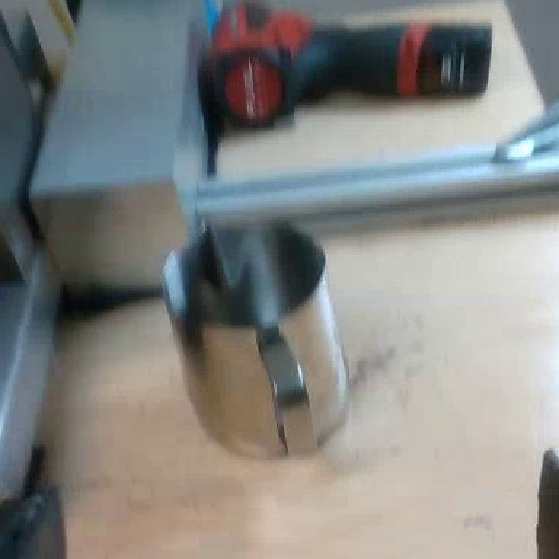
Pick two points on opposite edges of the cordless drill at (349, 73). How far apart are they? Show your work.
Actual size ≈ 18.7 cm
Edge pixels: (209, 60), (486, 87)
Size in pixels = √((486 - 209)² + (87 - 60)²) = 278 px
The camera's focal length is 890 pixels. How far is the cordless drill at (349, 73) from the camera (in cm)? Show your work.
Depth = focal length · actual size / size in pixels = 890 · 18.7 / 278 = 59.9 cm
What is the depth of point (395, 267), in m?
0.508
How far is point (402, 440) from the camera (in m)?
0.420
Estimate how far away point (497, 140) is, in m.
0.574
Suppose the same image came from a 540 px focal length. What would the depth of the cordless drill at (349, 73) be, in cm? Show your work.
Depth = focal length · actual size / size in pixels = 540 · 18.7 / 278 = 36.3 cm
